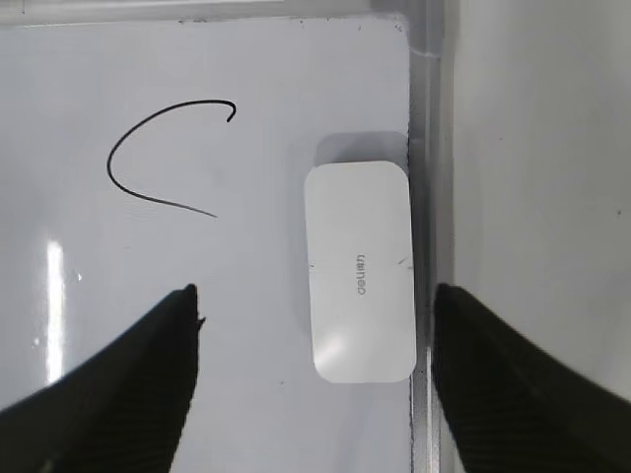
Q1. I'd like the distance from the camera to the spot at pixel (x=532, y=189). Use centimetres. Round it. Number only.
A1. 30

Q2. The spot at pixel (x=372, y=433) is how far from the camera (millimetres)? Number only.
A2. 313

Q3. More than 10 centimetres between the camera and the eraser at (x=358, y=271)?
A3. yes

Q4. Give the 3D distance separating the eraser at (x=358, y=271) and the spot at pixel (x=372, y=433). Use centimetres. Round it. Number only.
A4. 11

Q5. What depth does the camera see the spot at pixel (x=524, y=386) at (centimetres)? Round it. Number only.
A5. 8

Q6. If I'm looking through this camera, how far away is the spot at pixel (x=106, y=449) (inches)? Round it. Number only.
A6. 3

